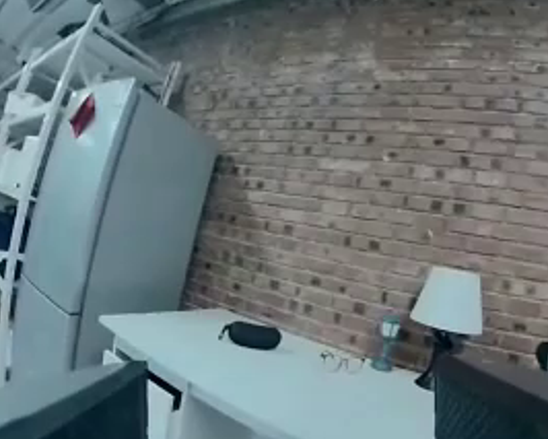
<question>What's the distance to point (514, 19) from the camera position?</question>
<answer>It's roughly 95.3 centimeters from the lens.</answer>
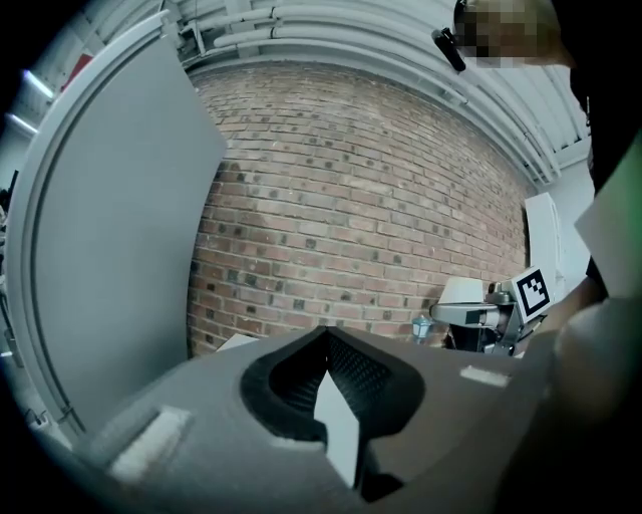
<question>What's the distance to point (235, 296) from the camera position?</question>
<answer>It's roughly 53.1 centimeters from the lens.</answer>
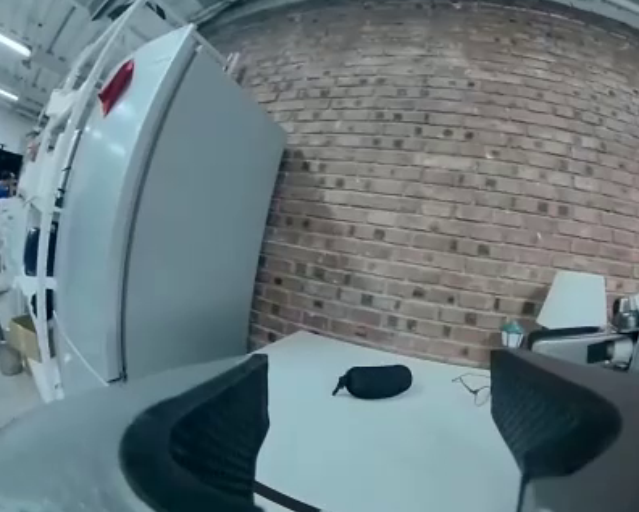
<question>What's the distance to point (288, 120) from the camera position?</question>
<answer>It's roughly 103.1 centimeters from the lens.</answer>
